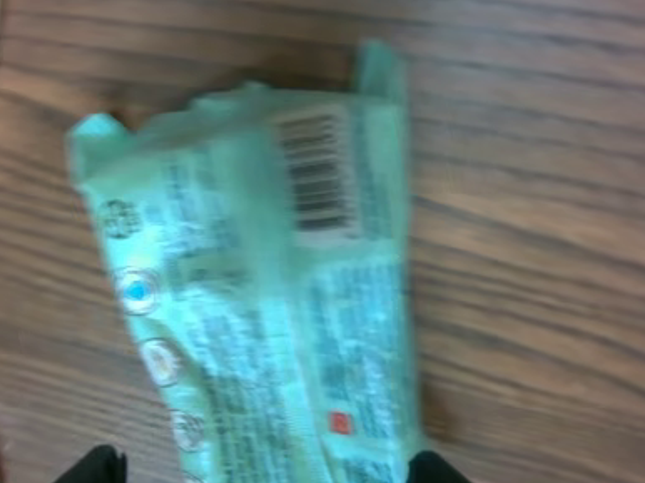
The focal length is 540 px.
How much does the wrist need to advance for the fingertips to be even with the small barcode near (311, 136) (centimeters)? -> 4.1 cm
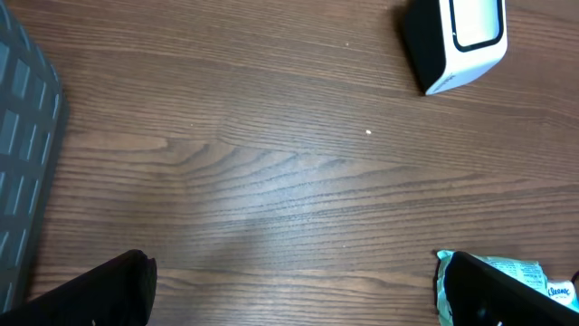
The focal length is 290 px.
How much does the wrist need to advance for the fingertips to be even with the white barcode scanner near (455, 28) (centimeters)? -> 26.4 cm
